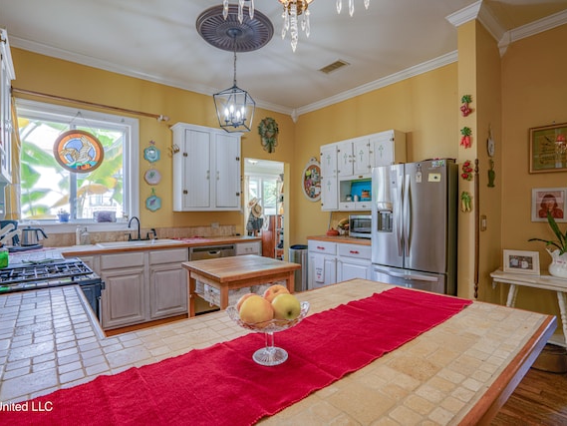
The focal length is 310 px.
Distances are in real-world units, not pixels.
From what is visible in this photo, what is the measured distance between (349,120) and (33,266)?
13.0 feet

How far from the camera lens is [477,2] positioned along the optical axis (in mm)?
2484

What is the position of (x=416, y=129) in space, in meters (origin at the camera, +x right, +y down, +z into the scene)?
(1.59, -1.00, 3.68)

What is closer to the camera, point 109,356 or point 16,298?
point 109,356

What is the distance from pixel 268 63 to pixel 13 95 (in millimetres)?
2601

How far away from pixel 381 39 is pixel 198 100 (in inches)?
97.0

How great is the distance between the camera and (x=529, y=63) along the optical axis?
286cm

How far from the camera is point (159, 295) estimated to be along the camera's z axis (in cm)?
335

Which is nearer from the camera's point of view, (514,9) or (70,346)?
(70,346)

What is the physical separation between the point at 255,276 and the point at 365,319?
3.79ft

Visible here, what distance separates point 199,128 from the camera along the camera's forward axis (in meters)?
3.97

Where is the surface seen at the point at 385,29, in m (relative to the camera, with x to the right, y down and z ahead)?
(0.95, -1.72, 2.88)

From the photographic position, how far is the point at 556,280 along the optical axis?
241cm

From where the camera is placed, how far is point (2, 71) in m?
1.93

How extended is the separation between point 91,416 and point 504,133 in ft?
12.1

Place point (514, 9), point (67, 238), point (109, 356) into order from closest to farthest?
1. point (109, 356)
2. point (514, 9)
3. point (67, 238)

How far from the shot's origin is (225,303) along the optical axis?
2008 mm

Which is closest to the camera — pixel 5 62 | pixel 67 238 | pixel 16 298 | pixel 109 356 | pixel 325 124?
pixel 109 356

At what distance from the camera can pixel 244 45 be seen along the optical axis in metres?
2.90

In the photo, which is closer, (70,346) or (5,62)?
(70,346)

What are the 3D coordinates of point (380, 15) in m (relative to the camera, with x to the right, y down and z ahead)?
(0.84, -1.71, 2.66)

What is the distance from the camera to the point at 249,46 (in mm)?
2915

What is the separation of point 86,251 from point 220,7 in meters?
2.45
